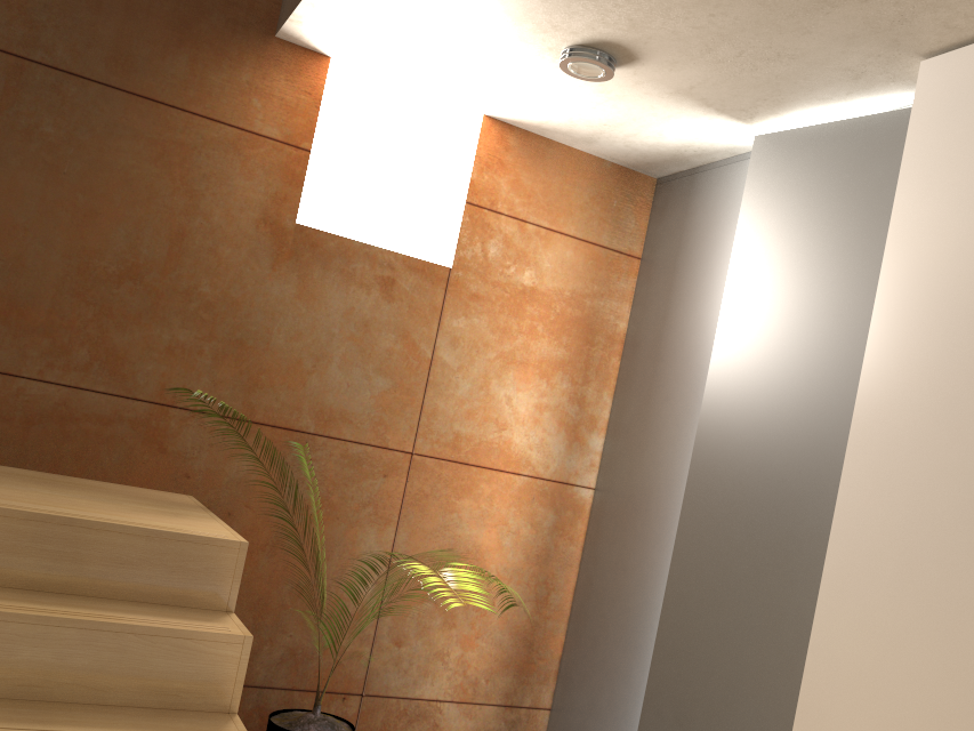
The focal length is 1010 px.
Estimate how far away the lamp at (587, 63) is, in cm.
313.2
